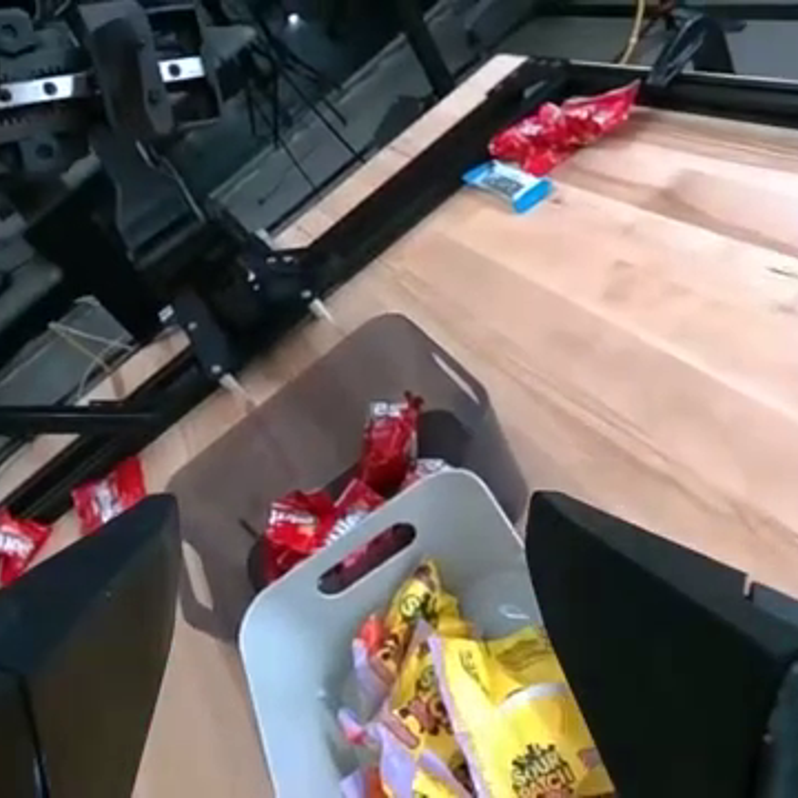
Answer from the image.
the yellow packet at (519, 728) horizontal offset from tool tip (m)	right: 0.081
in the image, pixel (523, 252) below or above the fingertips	above
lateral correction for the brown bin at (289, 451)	left
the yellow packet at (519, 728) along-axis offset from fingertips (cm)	13.1
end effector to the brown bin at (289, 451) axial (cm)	34.7
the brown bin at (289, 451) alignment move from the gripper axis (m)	left: 0.015 / down: 0.148
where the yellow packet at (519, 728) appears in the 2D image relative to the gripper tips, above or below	below
